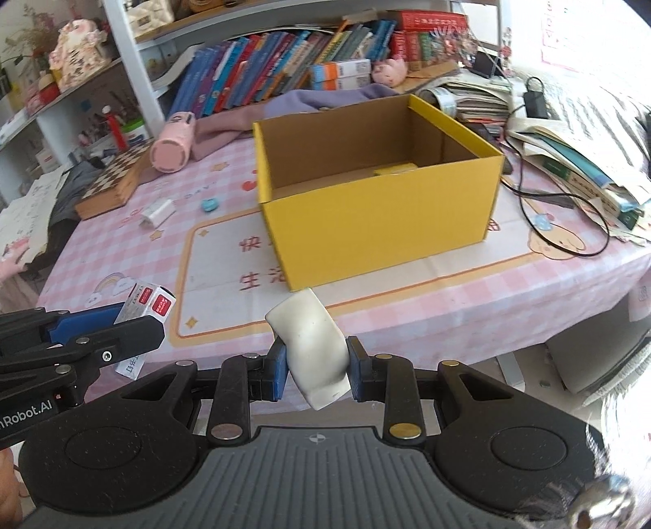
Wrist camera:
Operator: Does the gap between the lens and the point at (395, 412) exceed 7.9 centimetres? (yes/no)
Robot: no
Operator: I need to know: is the point at (472, 161) over 47 centimetres from the camera? (yes/no)
Robot: no
Operator: which one closer to camera, the point at (152, 369) or the point at (193, 194)?
Robot: the point at (152, 369)
Operator: Find the distance between the point at (511, 113) and the camera. [centimeters] No need to be exact. Spell it out.
Robot: forty-seven centimetres
Operator: hey which is further back, the point at (184, 289) or the point at (416, 301)
Robot: the point at (184, 289)
Operator: Any idea how far the point at (395, 412) is from the point at (416, 301)? [centimeters] No need to be exact. Spell it out.
Robot: twenty-five centimetres
Operator: Can you measure the point at (184, 289) to the point at (152, 369)? [centimeters] No need to be exact. Spell it out.
Robot: eleven centimetres
